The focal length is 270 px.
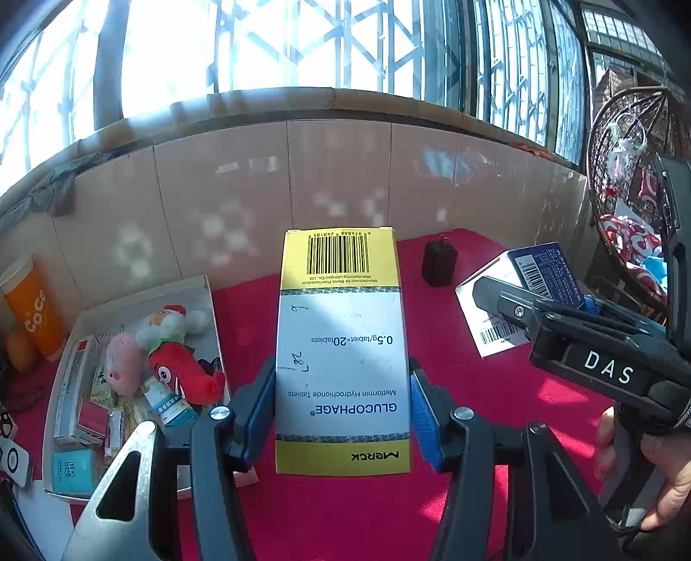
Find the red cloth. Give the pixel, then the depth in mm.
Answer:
[345, 518], 155 mm

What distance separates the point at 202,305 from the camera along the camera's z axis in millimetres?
358

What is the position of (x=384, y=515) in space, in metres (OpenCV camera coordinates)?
(0.034, 0.179, 0.156)

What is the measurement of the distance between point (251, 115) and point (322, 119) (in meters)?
0.11

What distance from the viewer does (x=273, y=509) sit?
15.9 centimetres

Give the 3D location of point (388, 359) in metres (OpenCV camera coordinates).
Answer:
(0.019, 0.028, 0.107)

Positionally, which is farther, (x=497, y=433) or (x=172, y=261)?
(x=172, y=261)

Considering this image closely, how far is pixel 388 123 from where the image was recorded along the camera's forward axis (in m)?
0.41

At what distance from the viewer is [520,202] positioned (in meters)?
0.77

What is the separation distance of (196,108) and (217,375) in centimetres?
36.2

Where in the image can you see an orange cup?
(34, 311)

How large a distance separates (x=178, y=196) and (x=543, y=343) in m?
0.41

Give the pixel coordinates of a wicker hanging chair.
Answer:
(626, 207)

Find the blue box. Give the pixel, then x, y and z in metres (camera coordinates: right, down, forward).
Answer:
(546, 272), at (0.123, -0.012, 0.125)

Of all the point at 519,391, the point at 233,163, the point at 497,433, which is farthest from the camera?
the point at 233,163

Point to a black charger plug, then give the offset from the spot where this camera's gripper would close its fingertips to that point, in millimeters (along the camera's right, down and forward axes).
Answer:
(438, 263), offset (147, -79, 256)

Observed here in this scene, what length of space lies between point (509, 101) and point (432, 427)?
55.26 inches

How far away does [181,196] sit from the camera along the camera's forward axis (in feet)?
1.02

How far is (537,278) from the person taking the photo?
121 millimetres

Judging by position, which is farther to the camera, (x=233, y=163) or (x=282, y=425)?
(x=233, y=163)

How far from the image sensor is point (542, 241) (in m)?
1.06

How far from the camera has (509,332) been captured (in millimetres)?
126

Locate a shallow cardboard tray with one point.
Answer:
(142,298)
